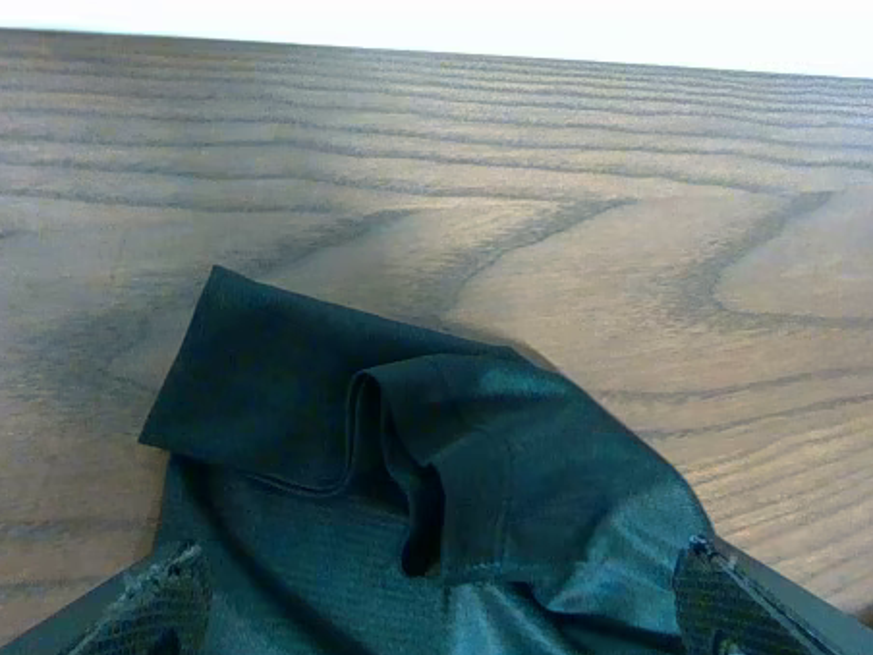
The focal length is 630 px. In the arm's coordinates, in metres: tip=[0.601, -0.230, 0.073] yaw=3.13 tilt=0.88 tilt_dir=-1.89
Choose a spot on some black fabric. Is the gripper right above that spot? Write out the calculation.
Black fabric: pixel (443, 524)
Going straight down, the gripper lands at: (341, 578)
Error right in the image ~ 0.018 m
Error up in the image ~ 0.011 m
Image right, in the arm's axes = (cos(yaw), sin(yaw)) = (cos(3.13), sin(3.13)) = (-1.000, 0.012)
Image up, in the arm's axes = (-sin(yaw), cos(yaw)) = (-0.012, -1.000)
Move = error right * image right + error up * image up = 0.018 * (-1.000, 0.012) + 0.011 * (-0.012, -1.000) = (-0.018, -0.011) m
New position = tip + move = (0.601, -0.230) + (-0.018, -0.011) = (0.583, -0.241) m
Distance to move = sqrt((-0.018)**2 + (-0.011)**2) = 0.021 m
Lined up (within 0.02 m)? 0.021 >= 0.02, so no
